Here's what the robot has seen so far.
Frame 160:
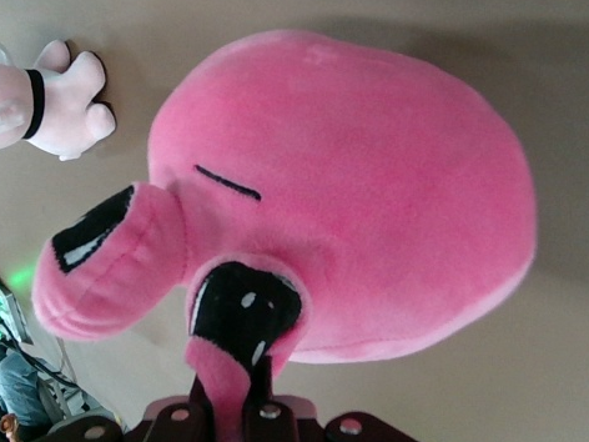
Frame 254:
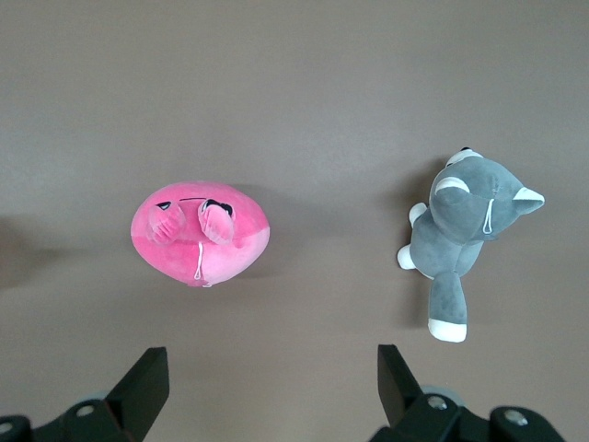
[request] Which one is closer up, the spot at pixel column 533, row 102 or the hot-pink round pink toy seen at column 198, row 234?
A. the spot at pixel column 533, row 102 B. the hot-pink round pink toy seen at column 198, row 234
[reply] B
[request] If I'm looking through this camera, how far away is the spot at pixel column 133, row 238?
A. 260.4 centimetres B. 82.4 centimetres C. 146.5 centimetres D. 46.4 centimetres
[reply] D
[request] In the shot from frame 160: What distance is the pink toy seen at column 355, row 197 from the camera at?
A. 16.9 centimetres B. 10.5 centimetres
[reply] A
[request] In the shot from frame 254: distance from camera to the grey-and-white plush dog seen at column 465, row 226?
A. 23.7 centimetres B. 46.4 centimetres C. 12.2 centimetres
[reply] B
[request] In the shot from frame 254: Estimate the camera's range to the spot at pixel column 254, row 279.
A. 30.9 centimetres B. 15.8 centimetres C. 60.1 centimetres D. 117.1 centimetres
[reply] C
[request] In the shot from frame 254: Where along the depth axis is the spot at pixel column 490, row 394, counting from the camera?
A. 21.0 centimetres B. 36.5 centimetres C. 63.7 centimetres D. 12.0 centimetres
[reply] C
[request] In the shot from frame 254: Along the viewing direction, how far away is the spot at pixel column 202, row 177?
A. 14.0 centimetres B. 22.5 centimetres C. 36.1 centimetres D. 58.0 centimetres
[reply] D
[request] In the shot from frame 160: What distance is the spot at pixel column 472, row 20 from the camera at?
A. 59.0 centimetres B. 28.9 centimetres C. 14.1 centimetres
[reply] B
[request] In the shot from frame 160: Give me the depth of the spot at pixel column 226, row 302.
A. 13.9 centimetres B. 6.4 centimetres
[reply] A
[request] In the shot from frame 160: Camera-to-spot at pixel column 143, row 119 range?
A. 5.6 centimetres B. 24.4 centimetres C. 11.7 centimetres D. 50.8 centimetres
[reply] D
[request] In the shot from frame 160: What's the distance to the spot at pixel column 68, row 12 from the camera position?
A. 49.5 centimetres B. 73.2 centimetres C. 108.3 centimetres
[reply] A
